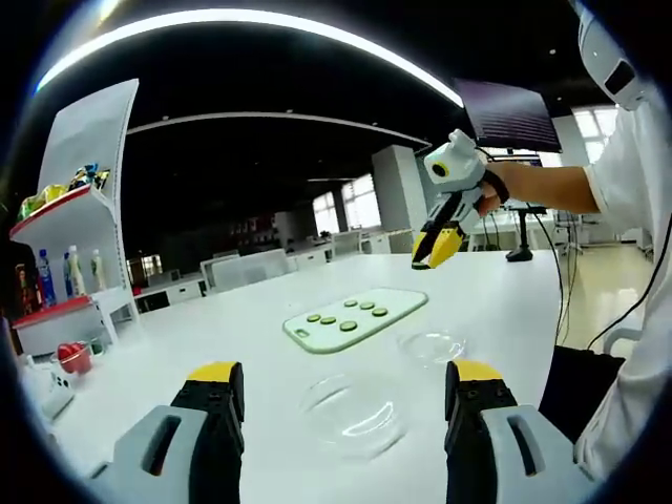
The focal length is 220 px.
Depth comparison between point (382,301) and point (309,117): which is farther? point (309,117)
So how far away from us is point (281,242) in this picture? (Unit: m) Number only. 4.62
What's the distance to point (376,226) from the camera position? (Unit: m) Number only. 5.32
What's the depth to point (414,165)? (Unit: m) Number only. 4.56
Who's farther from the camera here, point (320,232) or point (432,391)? point (320,232)
